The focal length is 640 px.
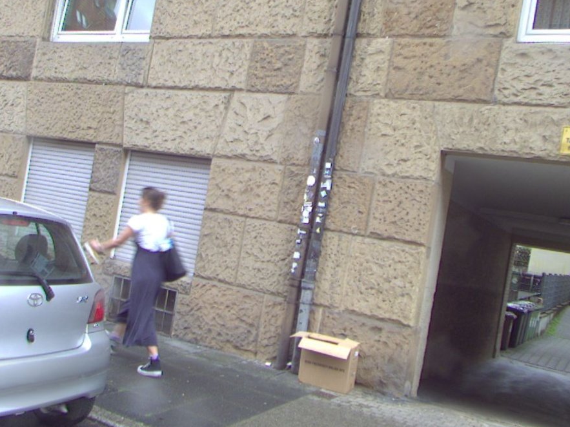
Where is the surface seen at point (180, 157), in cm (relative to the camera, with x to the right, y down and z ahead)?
(-132, -67, 791)

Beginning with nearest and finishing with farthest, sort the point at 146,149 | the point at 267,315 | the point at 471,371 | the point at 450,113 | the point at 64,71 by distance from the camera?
the point at 450,113, the point at 267,315, the point at 146,149, the point at 64,71, the point at 471,371

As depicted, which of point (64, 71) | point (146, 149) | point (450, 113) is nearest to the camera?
point (450, 113)

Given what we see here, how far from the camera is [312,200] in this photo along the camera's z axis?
672cm

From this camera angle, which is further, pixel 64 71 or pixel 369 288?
pixel 64 71

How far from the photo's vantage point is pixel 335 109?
22.4 feet

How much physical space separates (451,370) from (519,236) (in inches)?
198

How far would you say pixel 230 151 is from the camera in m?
7.39

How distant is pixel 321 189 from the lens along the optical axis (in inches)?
266

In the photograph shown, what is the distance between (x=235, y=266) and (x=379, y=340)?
1.83 metres

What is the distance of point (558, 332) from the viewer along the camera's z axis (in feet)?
74.4

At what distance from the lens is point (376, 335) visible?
21.1 feet

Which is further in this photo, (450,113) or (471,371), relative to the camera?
(471,371)

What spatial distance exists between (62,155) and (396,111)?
16.0 ft

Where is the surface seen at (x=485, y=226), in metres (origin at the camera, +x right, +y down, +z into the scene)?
(3.65, 0.24, 11.91)

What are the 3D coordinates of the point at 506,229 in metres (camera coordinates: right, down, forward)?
(4.71, 0.34, 13.96)

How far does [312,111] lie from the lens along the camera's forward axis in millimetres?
6995

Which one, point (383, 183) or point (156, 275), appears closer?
point (156, 275)

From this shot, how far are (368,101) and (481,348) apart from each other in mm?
7978

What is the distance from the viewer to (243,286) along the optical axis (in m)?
7.15

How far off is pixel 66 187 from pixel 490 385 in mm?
7239

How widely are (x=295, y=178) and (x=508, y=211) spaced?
5517 mm

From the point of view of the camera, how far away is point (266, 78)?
7304 mm
